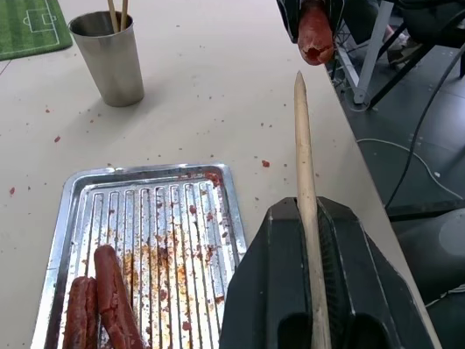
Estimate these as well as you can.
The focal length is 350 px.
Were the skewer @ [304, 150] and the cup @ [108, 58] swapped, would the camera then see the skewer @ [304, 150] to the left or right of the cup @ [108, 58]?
left
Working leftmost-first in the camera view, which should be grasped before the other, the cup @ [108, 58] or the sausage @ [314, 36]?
the cup
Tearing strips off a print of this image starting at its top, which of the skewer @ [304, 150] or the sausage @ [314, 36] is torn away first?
the sausage
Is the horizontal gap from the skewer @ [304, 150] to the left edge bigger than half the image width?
yes
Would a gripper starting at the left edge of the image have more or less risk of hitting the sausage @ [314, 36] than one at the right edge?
less
